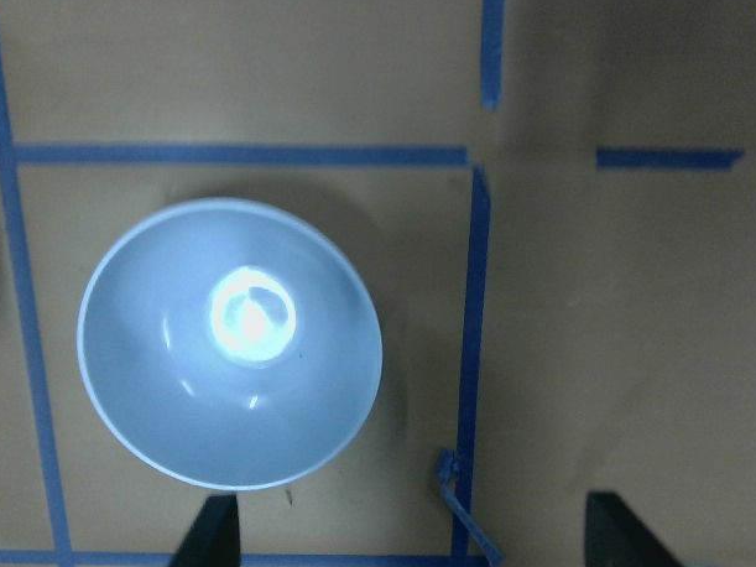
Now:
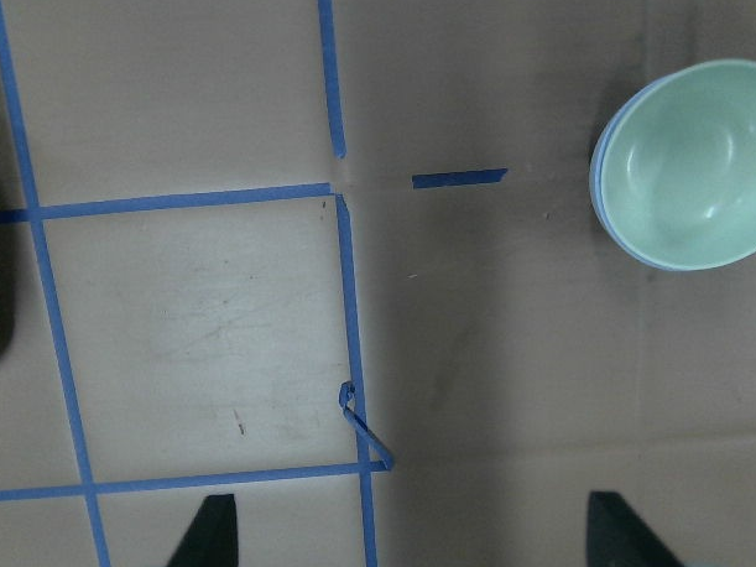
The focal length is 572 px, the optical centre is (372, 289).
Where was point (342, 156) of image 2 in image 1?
[493, 105]
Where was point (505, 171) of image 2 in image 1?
[740, 154]
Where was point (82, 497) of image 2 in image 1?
[55, 566]
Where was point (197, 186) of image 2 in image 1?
[261, 135]
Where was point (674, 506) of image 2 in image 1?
out of view
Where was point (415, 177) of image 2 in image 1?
[601, 150]
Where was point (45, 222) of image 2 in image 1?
[20, 167]
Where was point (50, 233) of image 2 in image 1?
[27, 186]
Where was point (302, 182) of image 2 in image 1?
[425, 143]
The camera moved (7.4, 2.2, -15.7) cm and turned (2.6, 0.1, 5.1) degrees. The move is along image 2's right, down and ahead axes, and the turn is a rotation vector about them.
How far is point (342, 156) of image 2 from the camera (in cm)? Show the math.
Same point in image 1: (493, 105)
Lens distortion: small
With the camera's turn undone = (493, 105) rotated by (-2.6, -0.1, -5.1) degrees = (475, 123)
Shift in x = 475 - 342 = 133 px
Pixels from centre = 475 - 372 = 103 px
Depth = (focal length * move right - pixels from centre * move ahead) / shift = (572 * 7.4 - 103 * (-15.7)) / 133 = (4232.8 - (-1617.1)) / 133 = 5849.9 / 133 = 44.0 cm
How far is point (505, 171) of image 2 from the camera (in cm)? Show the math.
Same point in image 1: (740, 154)
Lens distortion: small
With the camera's turn undone = (740, 154) rotated by (-2.6, -0.1, -5.1) degrees = (722, 150)
Shift in x = 722 - 505 = 217 px
Pixels from centre = 722 - 372 = 350 px
Depth = (focal length * move right - pixels from centre * move ahead) / shift = (572 * 7.4 - 350 * (-15.7)) / 217 = (4232.8 - (-5495)) / 217 = 9727.8 / 217 = 44.8 cm
